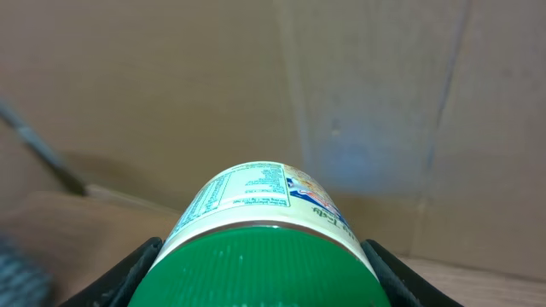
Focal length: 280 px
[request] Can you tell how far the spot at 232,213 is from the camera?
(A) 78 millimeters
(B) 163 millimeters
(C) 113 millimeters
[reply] A
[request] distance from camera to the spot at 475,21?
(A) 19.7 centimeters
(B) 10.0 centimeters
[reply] A
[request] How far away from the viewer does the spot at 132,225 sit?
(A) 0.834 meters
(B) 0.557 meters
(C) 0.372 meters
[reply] B
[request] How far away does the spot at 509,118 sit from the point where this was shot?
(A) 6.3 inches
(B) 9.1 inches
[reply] B
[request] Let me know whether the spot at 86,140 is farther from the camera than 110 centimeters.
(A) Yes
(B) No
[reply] B
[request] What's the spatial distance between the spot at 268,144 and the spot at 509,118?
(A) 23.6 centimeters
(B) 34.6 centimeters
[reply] A
